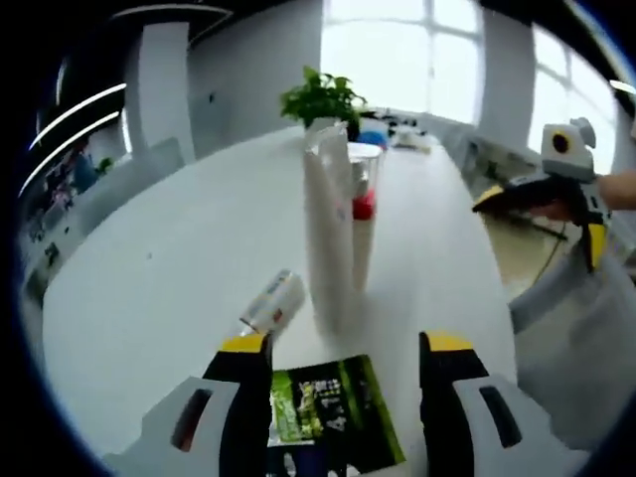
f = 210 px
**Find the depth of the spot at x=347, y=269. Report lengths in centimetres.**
13.6 centimetres

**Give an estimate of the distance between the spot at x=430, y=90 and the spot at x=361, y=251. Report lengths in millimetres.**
2245 millimetres

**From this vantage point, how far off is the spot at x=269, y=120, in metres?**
2.133 metres

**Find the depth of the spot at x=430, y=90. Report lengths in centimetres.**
154.1 centimetres

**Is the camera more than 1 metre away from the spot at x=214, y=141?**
yes

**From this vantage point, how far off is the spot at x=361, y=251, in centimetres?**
17.4 centimetres

